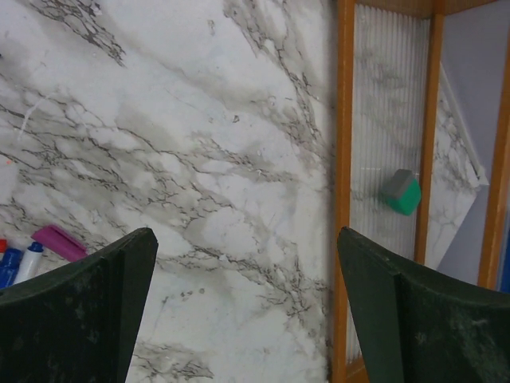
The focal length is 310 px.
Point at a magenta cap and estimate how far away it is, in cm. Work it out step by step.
Position in the image: (57, 242)
Edges: (55, 251), (67, 233)
Size in pixels = √((67 - 55)² + (251 - 233)²) = 22 px
Physical size ≈ 1.5 cm
Distance = focal length × physical size / size in pixels = 310 × 1.5 / 22 = 21.1 cm
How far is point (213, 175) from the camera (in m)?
0.287
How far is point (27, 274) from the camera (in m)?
0.215
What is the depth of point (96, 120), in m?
0.229
